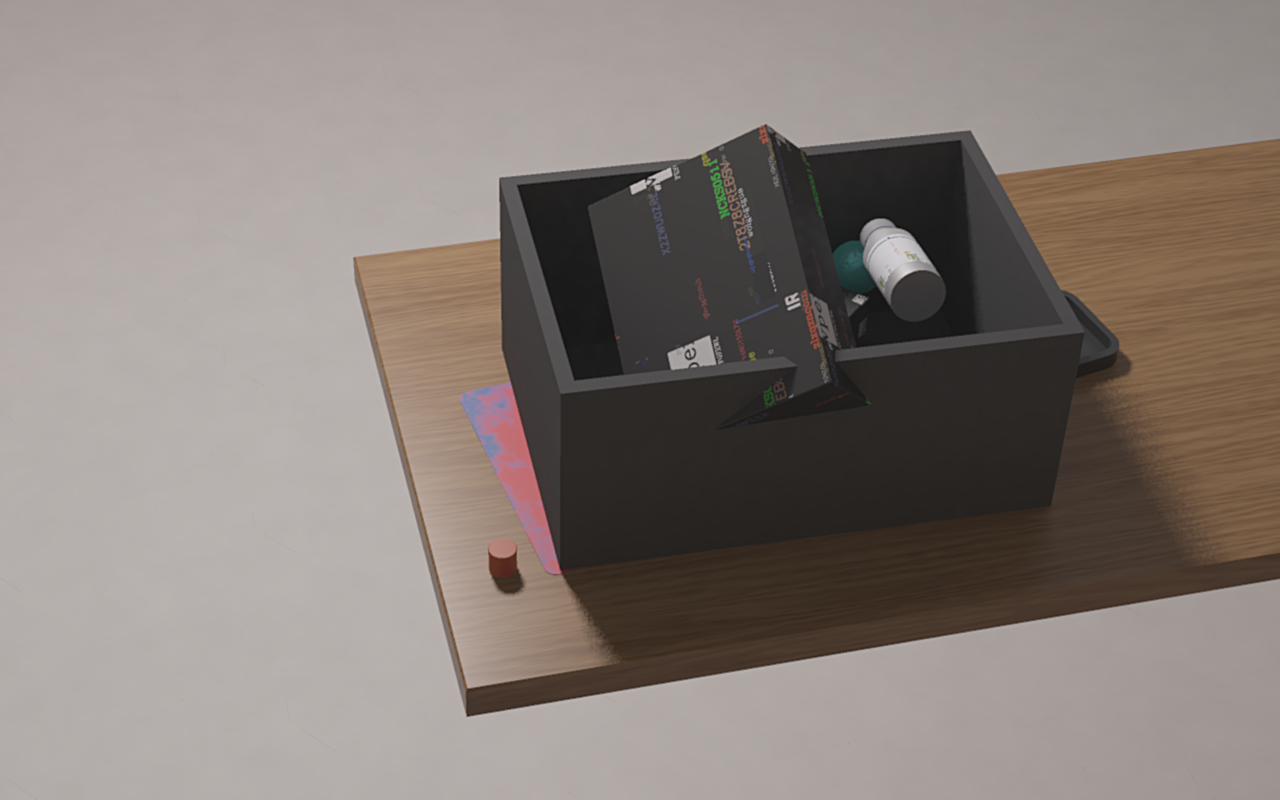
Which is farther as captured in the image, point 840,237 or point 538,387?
point 840,237

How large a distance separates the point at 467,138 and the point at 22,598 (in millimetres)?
1050

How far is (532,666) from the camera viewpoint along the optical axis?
1.621 m

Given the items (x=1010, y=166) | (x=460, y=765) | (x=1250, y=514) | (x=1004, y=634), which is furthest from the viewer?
(x=1010, y=166)

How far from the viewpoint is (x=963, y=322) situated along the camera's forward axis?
6.162ft

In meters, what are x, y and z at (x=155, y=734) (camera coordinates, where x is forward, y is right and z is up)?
(2.491, -0.522, -0.360)

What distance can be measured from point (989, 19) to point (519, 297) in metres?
2.091

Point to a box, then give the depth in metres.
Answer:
(730, 274), 1.658 metres

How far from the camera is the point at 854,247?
6.002 ft

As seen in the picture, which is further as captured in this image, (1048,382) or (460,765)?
(460,765)

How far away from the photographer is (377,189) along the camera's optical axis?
326.4 cm

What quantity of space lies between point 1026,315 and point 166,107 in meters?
1.981

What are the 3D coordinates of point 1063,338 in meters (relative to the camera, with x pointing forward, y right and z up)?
(1.649, 0.302, 0.044)

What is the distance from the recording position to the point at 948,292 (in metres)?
1.908

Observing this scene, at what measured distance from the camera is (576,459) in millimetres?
1626

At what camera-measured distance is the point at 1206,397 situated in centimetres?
186.3

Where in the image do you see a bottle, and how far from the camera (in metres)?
(901,271), 1.730 metres

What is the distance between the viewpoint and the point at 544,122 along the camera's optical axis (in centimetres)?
340.3

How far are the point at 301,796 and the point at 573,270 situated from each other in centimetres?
84.8
